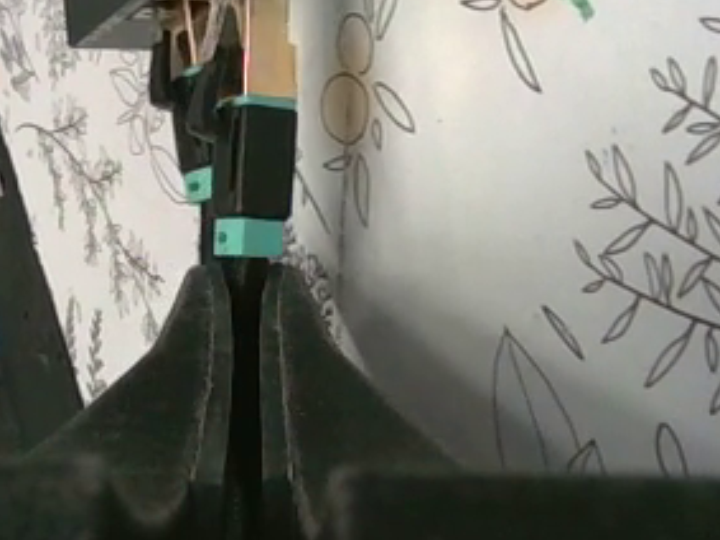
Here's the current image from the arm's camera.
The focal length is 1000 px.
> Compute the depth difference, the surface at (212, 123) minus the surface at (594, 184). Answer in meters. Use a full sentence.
Relative to the surface at (594, 184), the surface at (212, 123) is further back by 0.024 metres.
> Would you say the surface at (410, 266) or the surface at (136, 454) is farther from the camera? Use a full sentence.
Of the two, the surface at (410, 266) and the surface at (136, 454), the farther is the surface at (410, 266).
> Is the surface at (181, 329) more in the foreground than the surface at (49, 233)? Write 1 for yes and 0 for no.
1
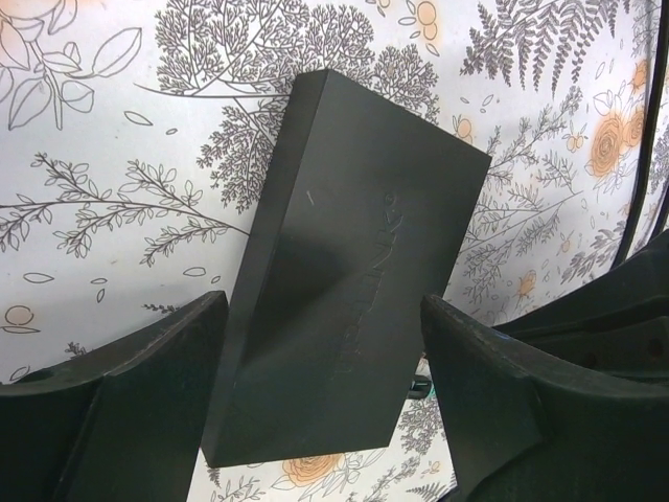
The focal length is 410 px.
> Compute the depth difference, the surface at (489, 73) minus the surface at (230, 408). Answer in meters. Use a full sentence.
Relative to the surface at (230, 408), the surface at (489, 73) is further back by 0.056 metres.
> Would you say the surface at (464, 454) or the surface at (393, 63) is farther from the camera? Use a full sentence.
Of the two, the surface at (464, 454) and the surface at (393, 63), the farther is the surface at (393, 63).
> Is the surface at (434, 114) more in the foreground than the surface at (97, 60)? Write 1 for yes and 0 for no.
0
